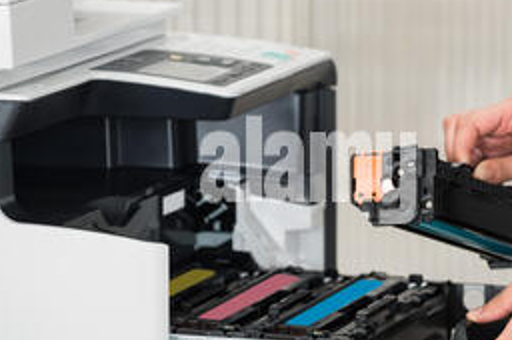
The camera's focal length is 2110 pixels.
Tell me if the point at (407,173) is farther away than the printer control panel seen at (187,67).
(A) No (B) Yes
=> (A)
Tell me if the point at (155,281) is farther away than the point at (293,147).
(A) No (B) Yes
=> (A)
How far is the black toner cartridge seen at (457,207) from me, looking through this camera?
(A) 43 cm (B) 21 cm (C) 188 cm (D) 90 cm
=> (C)
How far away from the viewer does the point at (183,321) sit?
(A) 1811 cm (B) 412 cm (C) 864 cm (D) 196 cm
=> (D)
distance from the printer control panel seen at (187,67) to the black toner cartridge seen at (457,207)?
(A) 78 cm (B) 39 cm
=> (B)
